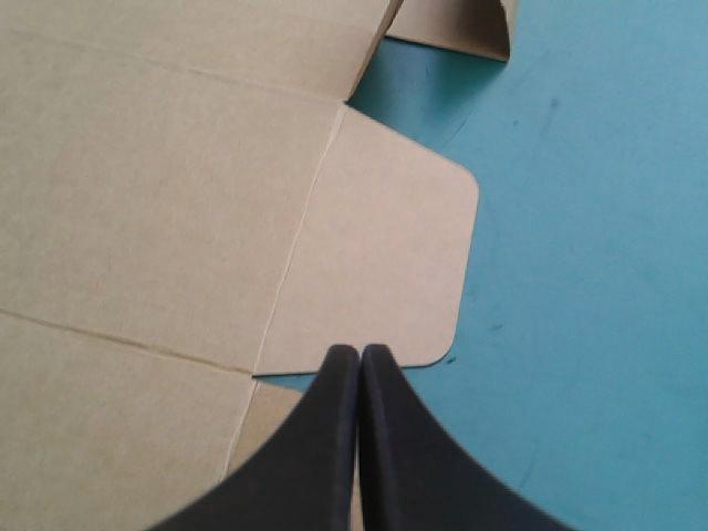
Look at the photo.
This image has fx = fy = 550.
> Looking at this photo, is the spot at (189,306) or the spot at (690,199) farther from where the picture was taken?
I'd go with the spot at (690,199).
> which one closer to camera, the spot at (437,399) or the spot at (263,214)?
Going with the spot at (437,399).
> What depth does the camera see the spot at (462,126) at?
It's 37.6 cm away.
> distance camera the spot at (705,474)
It's roughly 26.8 cm from the lens.
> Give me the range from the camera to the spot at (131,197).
I'd estimate 32.9 cm.
